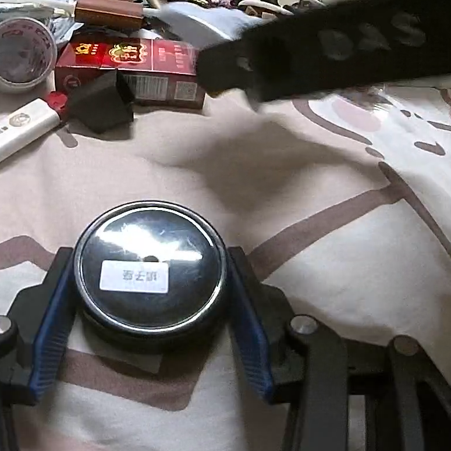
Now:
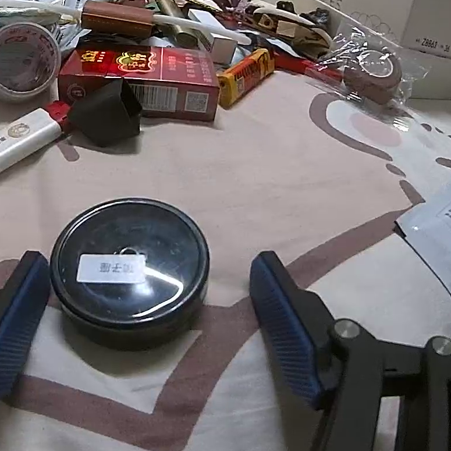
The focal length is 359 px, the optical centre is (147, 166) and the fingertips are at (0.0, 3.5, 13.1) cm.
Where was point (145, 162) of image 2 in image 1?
[140, 147]
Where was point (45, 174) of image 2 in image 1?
[46, 160]
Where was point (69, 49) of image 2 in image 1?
[63, 41]
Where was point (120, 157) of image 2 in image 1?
[117, 143]
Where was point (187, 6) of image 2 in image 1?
out of view
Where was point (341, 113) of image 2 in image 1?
[323, 101]
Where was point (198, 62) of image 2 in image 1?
[186, 53]
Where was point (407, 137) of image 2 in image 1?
[386, 122]
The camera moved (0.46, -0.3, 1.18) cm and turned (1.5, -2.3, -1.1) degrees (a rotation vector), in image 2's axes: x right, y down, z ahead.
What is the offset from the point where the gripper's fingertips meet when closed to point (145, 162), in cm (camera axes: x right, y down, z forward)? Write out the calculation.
Match in image 1: (140, 147)
Lens distortion: small
Without the rotation = (140, 147) rotated by (-1.5, 2.3, 1.1) degrees = (155, 156)
Shift in x = 155 - 145 = 10 px
Pixels from centre = 155 - 147 = 8 px
Depth = (focal length * move right - pixels from centre * move ahead) / shift = (359 * 0.46 - 8 * 1.18) / 10 = (165.14 - 9.44) / 10 = 155.7 / 10 = 15.6 cm
Right of the camera = (x - centre x) * depth / focal length = (145 - 147) * 15.6 / 359 = -0.1 cm
Down from the camera = (y - centre y) * depth / focal length = (162 - 166) * 15.6 / 359 = -0.2 cm
Offset = (right, down, depth) - fingertips = (-0.1, -0.2, 15.6) - (0.0, 3.5, 13.1) = (-0.1, -3.7, 2.5) cm
Between the fingers? no
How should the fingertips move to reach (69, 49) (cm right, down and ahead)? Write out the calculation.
Match in image 1: (63, 41)
Lens distortion: noticeable, but triangulation still works here
Without the rotation = (63, 41) rotated by (-1.5, 2.3, 1.1) degrees = (81, 51)
Shift in x = 81 - 69 = 12 px
Pixels from centre = 81 - 147 = -66 px
Depth = (focal length * move right - pixels from centre * move ahead) / shift = (359 * 0.46 - (-66) * 1.18) / 12 = (165.14 - (-77.88)) / 12 = 243.02 / 12 = 20.3 cm
Right of the camera: about -4.6 cm
Down from the camera: about -7.0 cm
Offset = (right, down, depth) - fingertips = (-4.6, -7.0, 20.3) - (0.0, 3.5, 13.1) = (-4.6, -10.5, 7.2) cm
Between the fingers? no
